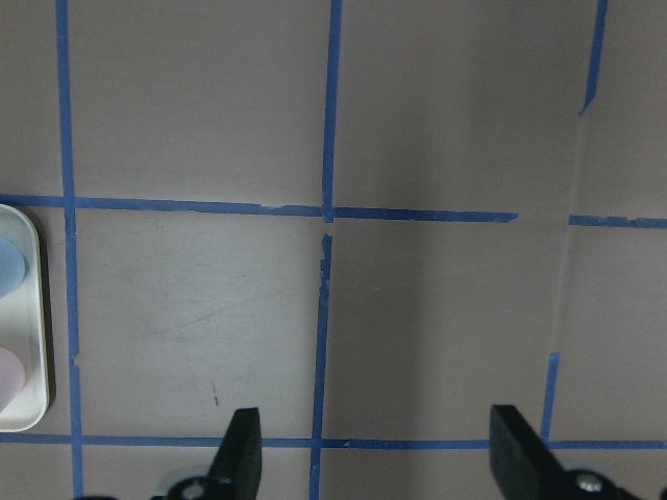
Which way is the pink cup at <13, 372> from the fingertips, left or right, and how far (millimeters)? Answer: 315 millimeters to the left.
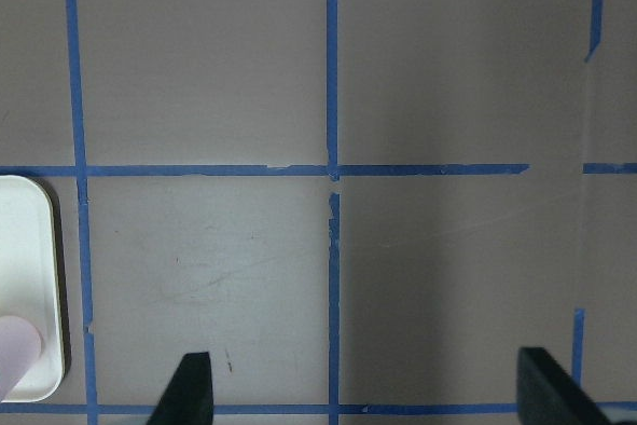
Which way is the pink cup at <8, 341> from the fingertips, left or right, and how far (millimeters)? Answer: 293 millimeters to the left.
